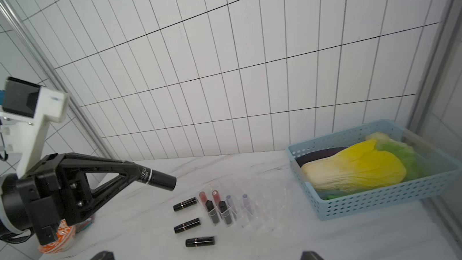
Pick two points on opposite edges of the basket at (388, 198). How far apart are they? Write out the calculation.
Physical size: about 23.1 cm
Opposite edges: (367, 123), (385, 206)
Apparent size = sqrt((385 - 367)^2 + (206 - 123)^2) = 85 px
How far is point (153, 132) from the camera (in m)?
0.844
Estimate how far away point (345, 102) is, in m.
0.568
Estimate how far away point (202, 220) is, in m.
0.587
